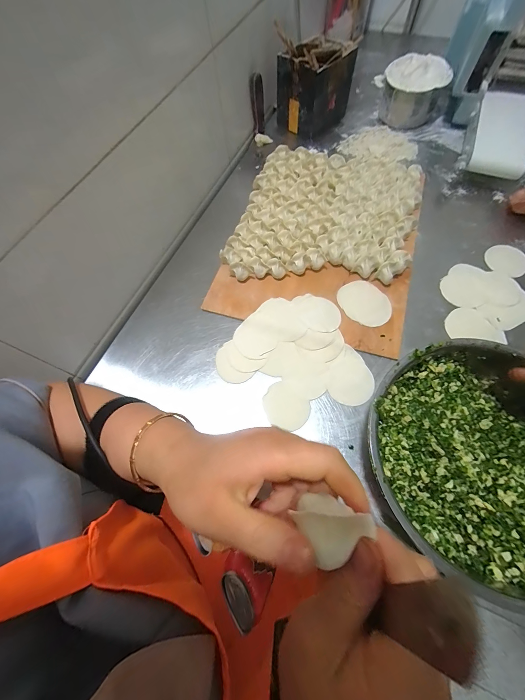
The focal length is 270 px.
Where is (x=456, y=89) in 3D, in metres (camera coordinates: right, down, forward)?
(0.454, -0.607, 0.635)

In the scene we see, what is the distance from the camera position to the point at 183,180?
0.542 meters

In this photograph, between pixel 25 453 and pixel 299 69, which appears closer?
pixel 25 453

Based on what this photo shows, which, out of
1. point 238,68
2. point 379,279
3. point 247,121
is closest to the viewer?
point 379,279

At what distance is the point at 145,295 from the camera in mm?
523

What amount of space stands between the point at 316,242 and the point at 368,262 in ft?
0.340

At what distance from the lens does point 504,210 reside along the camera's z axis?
573 mm

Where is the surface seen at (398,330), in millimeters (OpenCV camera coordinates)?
(233, -33, 467)

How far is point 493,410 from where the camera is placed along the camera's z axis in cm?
37.7

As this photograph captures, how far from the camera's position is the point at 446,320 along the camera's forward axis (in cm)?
47.8

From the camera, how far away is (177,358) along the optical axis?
0.473 metres

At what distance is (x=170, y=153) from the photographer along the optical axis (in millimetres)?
489

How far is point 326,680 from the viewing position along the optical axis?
126 millimetres

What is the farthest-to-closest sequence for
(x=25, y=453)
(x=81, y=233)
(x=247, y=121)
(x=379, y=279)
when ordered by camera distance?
1. (x=247, y=121)
2. (x=379, y=279)
3. (x=81, y=233)
4. (x=25, y=453)

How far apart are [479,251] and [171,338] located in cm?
61.6

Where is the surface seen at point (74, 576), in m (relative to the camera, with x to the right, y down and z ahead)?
(-0.113, 0.137, 0.164)

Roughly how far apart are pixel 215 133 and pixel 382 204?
0.383 m

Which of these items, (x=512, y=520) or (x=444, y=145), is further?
(x=444, y=145)

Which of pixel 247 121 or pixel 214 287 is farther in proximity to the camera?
pixel 247 121

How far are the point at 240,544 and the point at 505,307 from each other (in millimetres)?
575

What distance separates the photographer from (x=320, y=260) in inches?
19.95

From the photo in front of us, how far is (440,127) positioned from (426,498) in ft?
2.880

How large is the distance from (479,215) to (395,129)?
333 millimetres
